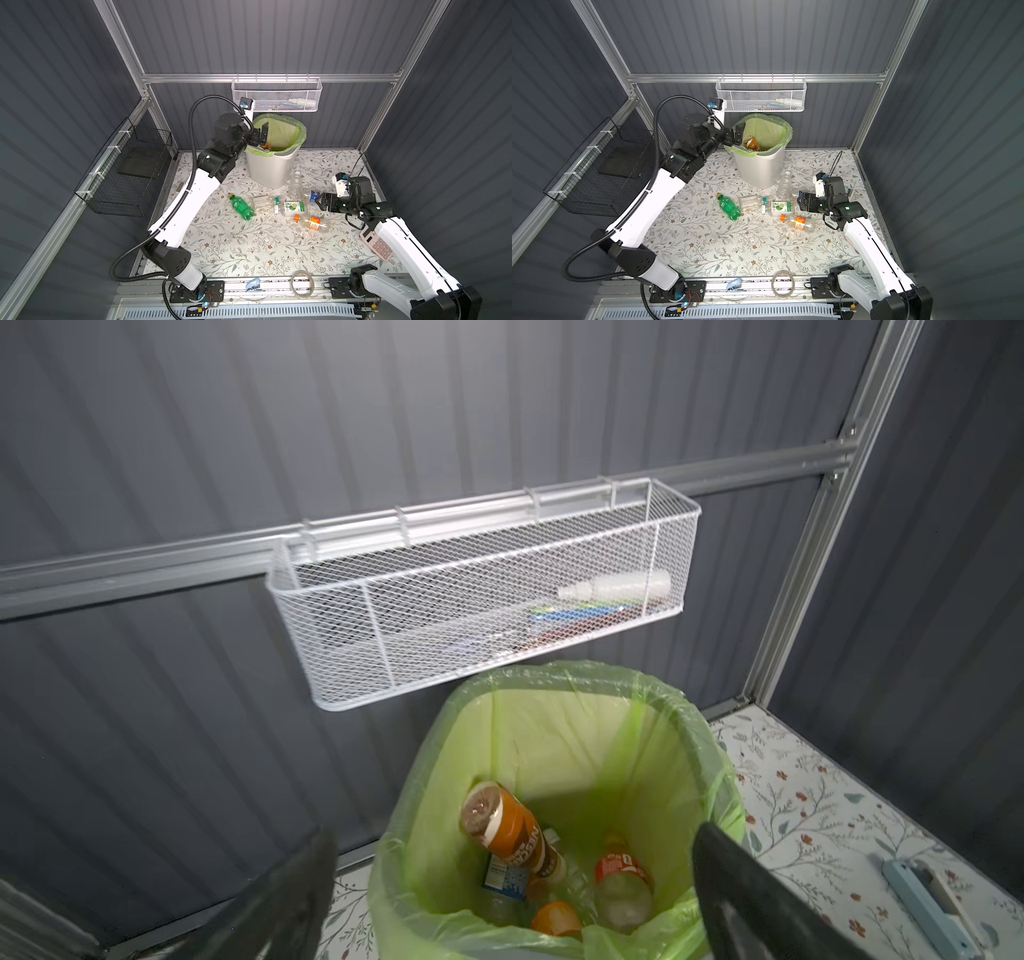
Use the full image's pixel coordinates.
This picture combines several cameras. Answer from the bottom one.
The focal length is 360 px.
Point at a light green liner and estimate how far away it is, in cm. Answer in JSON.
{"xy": [558, 686], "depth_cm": 40.1}
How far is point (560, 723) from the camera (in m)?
0.423
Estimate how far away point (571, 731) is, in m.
0.426
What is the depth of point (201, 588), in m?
0.341
